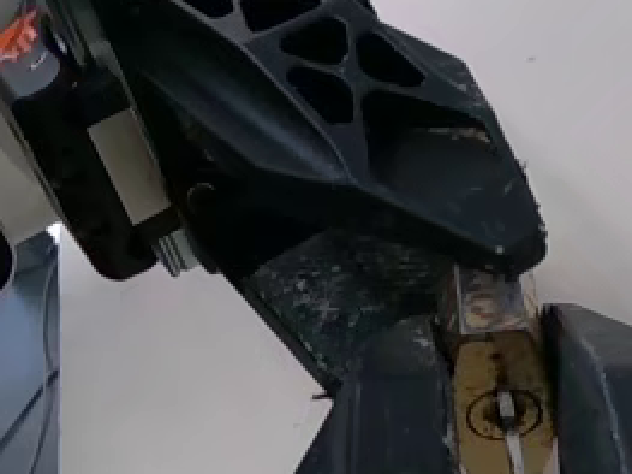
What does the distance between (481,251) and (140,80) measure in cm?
6.4

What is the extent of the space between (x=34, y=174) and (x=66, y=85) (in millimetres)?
27

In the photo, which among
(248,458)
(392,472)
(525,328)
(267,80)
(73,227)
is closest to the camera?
(392,472)

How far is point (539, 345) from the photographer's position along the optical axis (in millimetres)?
94

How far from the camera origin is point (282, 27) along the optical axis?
12.4cm

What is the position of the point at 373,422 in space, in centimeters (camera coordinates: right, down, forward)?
(0.5, 1.5, 7.4)

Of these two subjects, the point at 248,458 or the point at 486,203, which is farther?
the point at 248,458

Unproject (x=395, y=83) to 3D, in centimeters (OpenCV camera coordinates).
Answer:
(1.0, -1.9, 12.0)

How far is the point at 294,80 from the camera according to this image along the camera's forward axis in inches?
4.72

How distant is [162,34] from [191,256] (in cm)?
4.5

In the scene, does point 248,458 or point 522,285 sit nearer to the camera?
point 522,285

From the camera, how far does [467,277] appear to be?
102 millimetres

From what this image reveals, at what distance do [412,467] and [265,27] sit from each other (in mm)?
81

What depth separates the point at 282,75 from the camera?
0.386ft

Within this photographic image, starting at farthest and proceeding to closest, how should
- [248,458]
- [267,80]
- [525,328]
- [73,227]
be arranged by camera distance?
[248,458] > [73,227] > [267,80] > [525,328]

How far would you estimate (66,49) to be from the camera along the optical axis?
142mm

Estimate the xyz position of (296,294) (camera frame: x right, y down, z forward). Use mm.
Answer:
(-3, 9, 144)

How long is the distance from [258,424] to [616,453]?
0.687ft

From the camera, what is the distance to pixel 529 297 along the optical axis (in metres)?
0.099

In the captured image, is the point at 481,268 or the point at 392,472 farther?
the point at 481,268

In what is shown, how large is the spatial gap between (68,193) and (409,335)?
0.265ft

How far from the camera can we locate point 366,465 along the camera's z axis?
69 mm

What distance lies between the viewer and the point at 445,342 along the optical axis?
95mm
